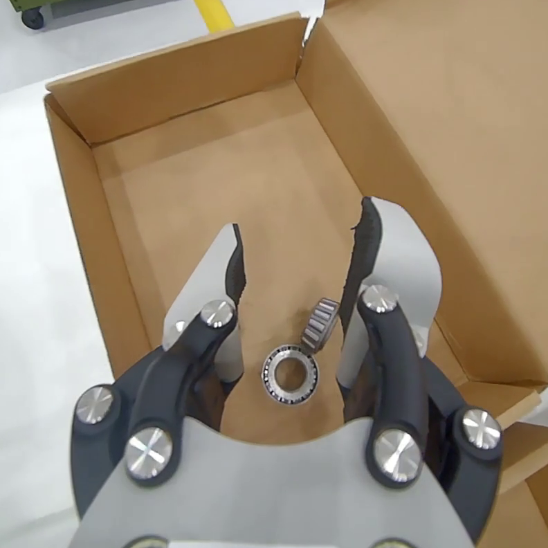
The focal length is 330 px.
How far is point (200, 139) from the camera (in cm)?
28.7
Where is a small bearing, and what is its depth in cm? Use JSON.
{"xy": [288, 353], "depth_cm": 21.9}
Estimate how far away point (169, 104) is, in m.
0.278
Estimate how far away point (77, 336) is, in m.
0.234
